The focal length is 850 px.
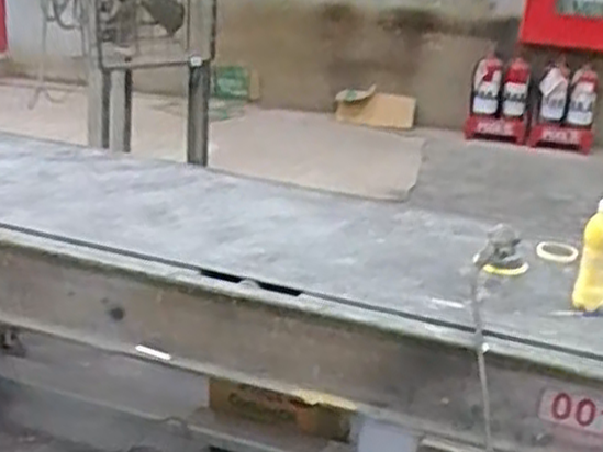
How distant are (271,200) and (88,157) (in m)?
0.642

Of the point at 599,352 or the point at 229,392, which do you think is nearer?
the point at 599,352

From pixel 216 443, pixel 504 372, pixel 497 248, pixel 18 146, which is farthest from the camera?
pixel 18 146

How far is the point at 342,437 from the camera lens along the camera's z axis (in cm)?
224.3

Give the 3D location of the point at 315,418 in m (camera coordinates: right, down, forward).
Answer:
(0.038, 0.506, 2.230)

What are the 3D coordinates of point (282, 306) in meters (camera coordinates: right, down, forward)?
(-0.035, 0.152, 1.600)

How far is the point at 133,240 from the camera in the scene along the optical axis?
1.916 m

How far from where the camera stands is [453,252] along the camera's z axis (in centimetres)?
176.8

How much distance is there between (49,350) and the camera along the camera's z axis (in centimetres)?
272.7

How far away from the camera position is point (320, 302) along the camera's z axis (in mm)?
1563

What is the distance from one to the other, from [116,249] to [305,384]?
0.511m

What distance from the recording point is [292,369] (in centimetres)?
168.5

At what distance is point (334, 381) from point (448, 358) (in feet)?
0.805

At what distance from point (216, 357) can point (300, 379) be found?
18.4cm

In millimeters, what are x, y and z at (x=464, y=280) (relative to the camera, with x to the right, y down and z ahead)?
(324, 108, 1687)

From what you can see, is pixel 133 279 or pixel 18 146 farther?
pixel 18 146

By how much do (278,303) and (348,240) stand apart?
334 millimetres

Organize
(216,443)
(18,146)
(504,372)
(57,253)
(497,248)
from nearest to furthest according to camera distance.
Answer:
(504,372) → (497,248) → (57,253) → (216,443) → (18,146)

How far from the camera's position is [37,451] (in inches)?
93.51

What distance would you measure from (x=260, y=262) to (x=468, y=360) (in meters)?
0.491

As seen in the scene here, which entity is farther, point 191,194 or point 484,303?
point 191,194

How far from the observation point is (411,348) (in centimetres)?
153.6

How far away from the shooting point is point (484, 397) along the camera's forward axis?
1445 mm
